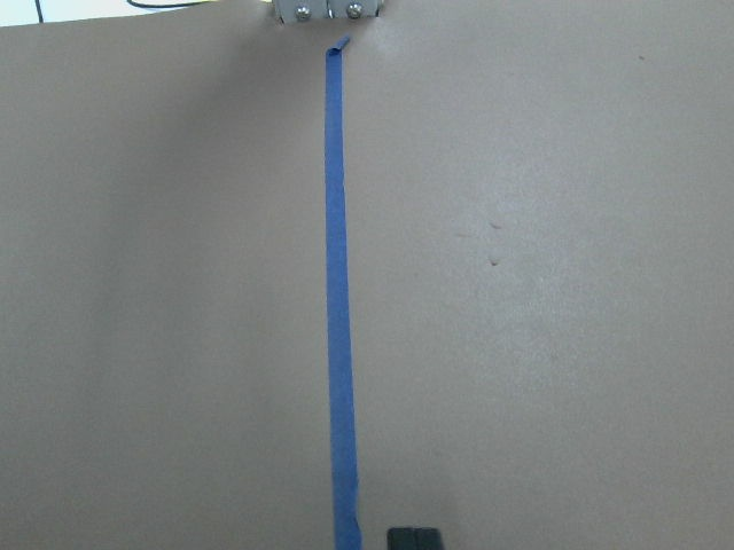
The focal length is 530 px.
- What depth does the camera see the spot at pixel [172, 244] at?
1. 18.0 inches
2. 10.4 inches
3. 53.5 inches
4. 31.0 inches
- 2
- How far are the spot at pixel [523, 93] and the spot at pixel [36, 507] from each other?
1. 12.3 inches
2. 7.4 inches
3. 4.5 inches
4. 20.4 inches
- 1
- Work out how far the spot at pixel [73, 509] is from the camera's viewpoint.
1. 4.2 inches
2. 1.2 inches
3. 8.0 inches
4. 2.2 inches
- 3
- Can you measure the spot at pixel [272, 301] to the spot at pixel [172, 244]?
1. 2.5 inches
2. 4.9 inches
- 1
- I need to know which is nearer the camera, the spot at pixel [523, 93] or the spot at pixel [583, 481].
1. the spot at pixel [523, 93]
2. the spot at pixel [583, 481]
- 2
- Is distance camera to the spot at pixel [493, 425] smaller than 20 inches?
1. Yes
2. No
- 1
